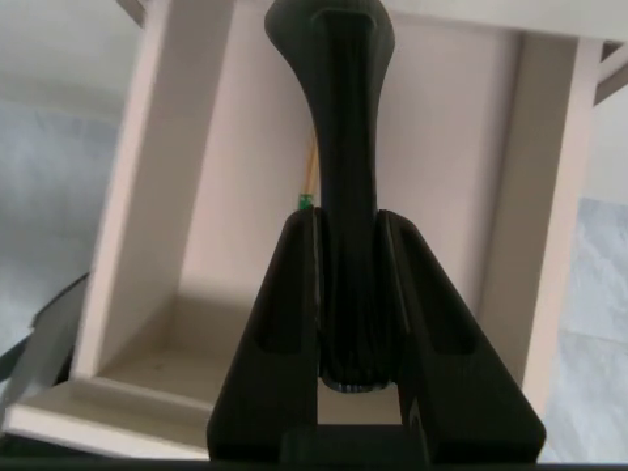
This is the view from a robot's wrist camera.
What's the z-distance of the black utensil at pixel (339, 118) from the camera?
Answer:
roughly 14.1cm
Ranking the open drawer at pixel (149, 236) and point (581, 270) by distance from the camera, which comes out farther?
Answer:
point (581, 270)
Please report the distance between the lens and point (503, 293).
Answer:
roughly 38.7cm
How far apart are point (581, 270) and point (221, 355) in real space, point to point?
Answer:
roughly 68.1cm
Depth estimate for point (33, 118), please.
Answer:
roughly 90.3cm
